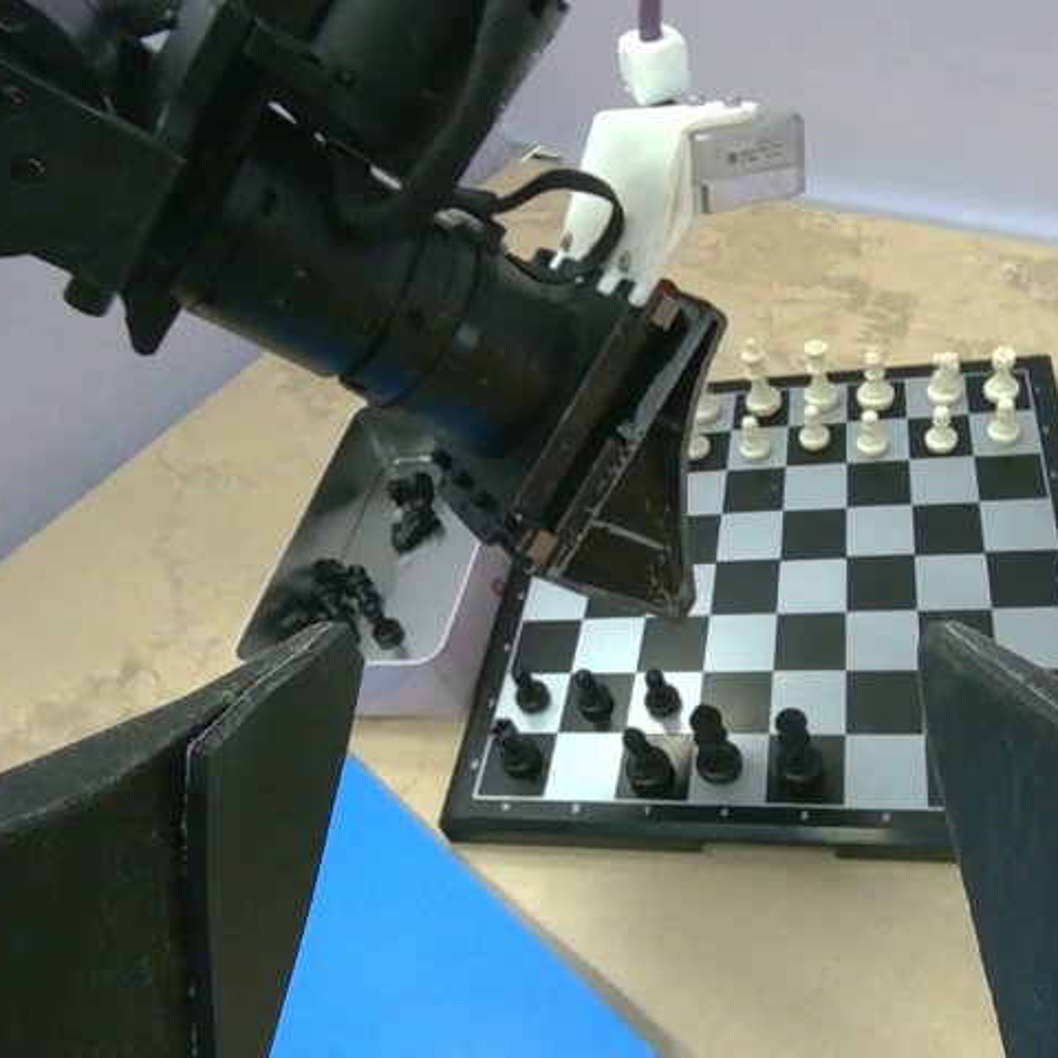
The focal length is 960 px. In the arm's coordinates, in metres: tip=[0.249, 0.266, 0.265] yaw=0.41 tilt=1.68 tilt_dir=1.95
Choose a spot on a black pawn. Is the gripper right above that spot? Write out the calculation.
Black pawn: at (715, 754)
Going straight down, the gripper lands: below the picture
Gap right in the picture ≈ -0.024 m
Gap up in the picture ≈ 0.121 m
Picture right, in the arm's axes = (cos(yaw), sin(yaw)) = (cos(0.41), sin(0.41)) = (0.917, 0.399)
Picture up, in the arm's axes = (-sin(yaw), cos(yaw)) = (-0.399, 0.917)
Move = gap right × picture right + gap up × picture up = -0.024 × (0.917, 0.399) + 0.121 × (-0.399, 0.917) = (-0.070, 0.101) m
New position = tip + move = (0.249, 0.266) + (-0.070, 0.101) = (0.179, 0.367) m
Distance to move = √((-0.070)² + 0.101²) = 0.123 m
Lined up (within 0.02 m)? 0.123 ≥ 0.02, so no
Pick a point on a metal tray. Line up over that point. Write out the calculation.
Metal tray: at (430, 677)
Going straight down, the gripper lands: below the picture
Gap right in the picture ≈ -0.150 m
Gap up in the picture ≈ 0.172 m
Picture right, in the arm's axes = (cos(yaw), sin(yaw)) = (cos(0.41), sin(0.41)) = (0.917, 0.399)
Picture up, in the arm's axes = (-sin(yaw), cos(yaw)) = (-0.399, 0.917)
Move = gap right × picture right + gap up × picture up = -0.150 × (0.917, 0.399) + 0.172 × (-0.399, 0.917) = (-0.206, 0.098) m
New position = tip + move = (0.249, 0.266) + (-0.206, 0.098) = (0.043, 0.364) m
Distance to move = √((-0.206)² + 0.098²) = 0.228 m
Lined up before the move (within 0.02 m)? 0.228 ≥ 0.02, so no
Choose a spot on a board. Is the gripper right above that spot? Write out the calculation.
Board: at (851, 549)
Going straight down, the gripper lands: below the picture
Gap right in the picture ≈ 0.048 m
Gap up in the picture ≈ 0.227 m
Picture right, in the arm's axes = (cos(yaw), sin(yaw)) = (cos(0.41), sin(0.41)) = (0.917, 0.399)
Picture up, in the arm's axes = (-sin(yaw), cos(yaw)) = (-0.399, 0.917)
Move = gap right × picture right + gap up × picture up = 0.048 × (0.917, 0.399) + 0.227 × (-0.399, 0.917) = (-0.047, 0.227) m
New position = tip + move = (0.249, 0.266) + (-0.047, 0.227) = (0.202, 0.493) m
Distance to move = √((-0.047)² + 0.227²) = 0.232 m
Lined up (within 0.02 m)? 0.232 ≥ 0.02, so no
